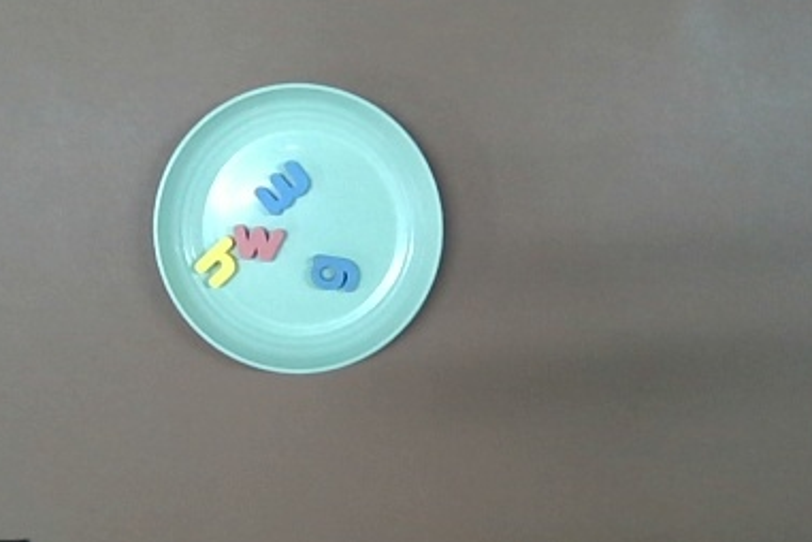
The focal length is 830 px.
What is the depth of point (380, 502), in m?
0.613
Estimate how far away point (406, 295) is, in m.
0.581
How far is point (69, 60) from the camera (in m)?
0.584
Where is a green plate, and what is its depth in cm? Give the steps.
Position in the image: (305, 161)
Endpoints: (154, 228), (442, 228)
Apparent span = 442 - 154 = 288 px
Physical span ≈ 19.9 cm
Distance = focal length * physical span / apparent span = 830 * 19.9 / 288 = 57.4 cm
